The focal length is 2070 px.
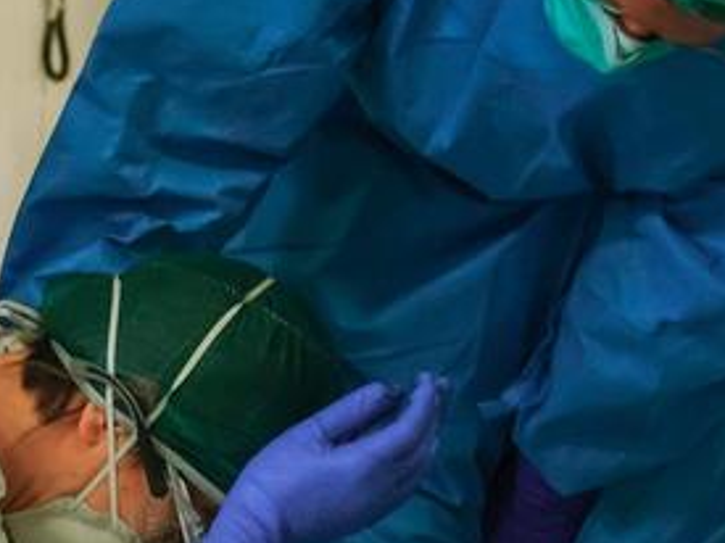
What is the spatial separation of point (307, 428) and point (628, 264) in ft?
1.21

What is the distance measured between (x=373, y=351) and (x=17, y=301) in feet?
1.10

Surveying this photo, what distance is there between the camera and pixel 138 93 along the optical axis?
1.44 metres

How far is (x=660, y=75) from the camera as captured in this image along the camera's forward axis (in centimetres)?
145

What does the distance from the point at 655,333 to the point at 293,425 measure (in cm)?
32

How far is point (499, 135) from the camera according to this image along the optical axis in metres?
1.52

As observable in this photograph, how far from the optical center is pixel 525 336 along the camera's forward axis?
166 centimetres

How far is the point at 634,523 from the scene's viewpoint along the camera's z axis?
161 cm

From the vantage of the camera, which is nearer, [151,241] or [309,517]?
[309,517]

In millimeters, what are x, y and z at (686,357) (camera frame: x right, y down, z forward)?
(230, 61, 1485)

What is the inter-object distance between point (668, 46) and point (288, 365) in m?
0.35

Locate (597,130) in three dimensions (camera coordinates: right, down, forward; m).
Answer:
(0.17, -0.10, 1.51)

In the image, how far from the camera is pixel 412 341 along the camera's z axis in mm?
1618

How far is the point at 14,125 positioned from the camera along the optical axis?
361 centimetres

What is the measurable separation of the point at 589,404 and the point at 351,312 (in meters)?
0.21

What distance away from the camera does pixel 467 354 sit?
1.63 metres

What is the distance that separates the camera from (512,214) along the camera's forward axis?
162cm

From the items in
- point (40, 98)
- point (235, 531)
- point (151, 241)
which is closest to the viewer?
point (235, 531)

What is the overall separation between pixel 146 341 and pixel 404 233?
1.43 ft

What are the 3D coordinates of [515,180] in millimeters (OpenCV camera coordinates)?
(113, -67, 1536)

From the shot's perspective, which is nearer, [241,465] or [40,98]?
[241,465]

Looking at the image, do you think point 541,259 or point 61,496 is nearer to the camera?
point 61,496

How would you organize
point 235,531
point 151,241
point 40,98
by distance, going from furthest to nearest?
1. point 40,98
2. point 151,241
3. point 235,531
